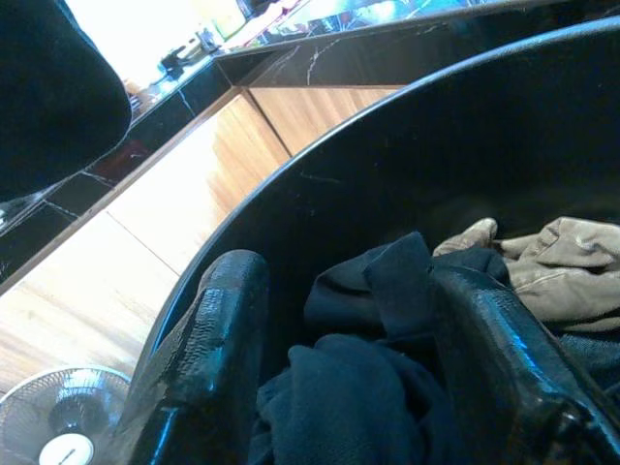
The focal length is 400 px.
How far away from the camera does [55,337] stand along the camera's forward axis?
945 millimetres

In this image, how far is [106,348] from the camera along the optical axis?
1014mm

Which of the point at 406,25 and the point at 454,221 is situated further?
the point at 406,25

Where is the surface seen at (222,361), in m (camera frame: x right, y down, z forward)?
(-0.014, 0.020, 0.062)

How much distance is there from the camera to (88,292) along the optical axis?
0.95 metres

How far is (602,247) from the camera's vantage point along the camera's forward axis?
0.751 feet

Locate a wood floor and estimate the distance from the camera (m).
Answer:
[146,252], 0.997 m

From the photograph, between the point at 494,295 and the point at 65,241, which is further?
the point at 65,241

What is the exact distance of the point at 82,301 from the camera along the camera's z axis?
953mm

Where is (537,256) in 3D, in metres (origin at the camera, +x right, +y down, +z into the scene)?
(0.146, 0.016, 0.256)

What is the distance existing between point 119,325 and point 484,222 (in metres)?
0.99

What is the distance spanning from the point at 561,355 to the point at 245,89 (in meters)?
1.00

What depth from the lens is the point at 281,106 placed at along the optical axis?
3.027 ft

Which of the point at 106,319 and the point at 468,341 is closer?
the point at 468,341

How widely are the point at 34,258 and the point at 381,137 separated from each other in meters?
0.92

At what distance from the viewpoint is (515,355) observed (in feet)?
0.20

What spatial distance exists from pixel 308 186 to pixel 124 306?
2.993ft

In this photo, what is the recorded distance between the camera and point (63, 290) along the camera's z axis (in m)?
0.93
